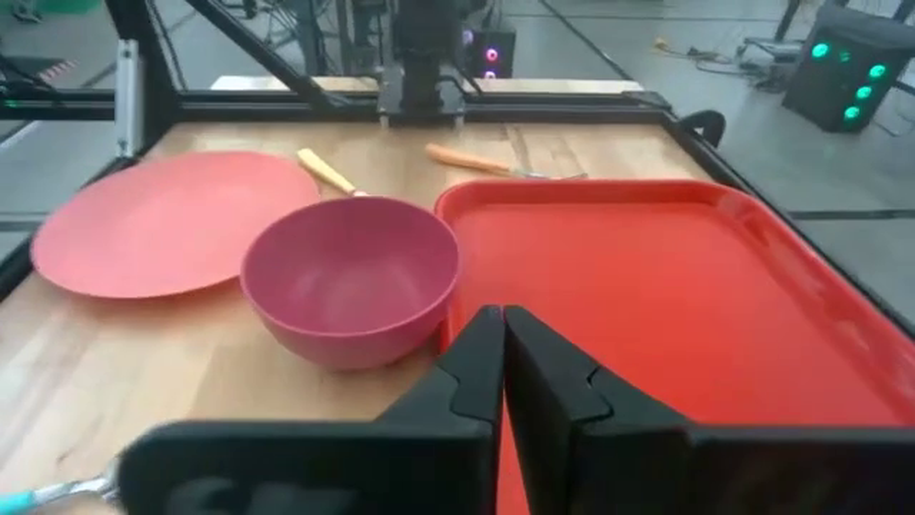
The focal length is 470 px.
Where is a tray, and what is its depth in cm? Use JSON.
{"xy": [659, 266], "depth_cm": 44.3}
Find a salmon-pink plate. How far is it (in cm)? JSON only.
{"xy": [150, 235], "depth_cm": 45.1}
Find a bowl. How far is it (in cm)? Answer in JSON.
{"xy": [350, 265], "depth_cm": 38.6}
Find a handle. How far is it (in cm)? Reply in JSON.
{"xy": [452, 158], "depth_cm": 58.1}
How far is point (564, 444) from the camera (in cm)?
6.4
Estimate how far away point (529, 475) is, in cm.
8.2
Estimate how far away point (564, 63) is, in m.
3.489
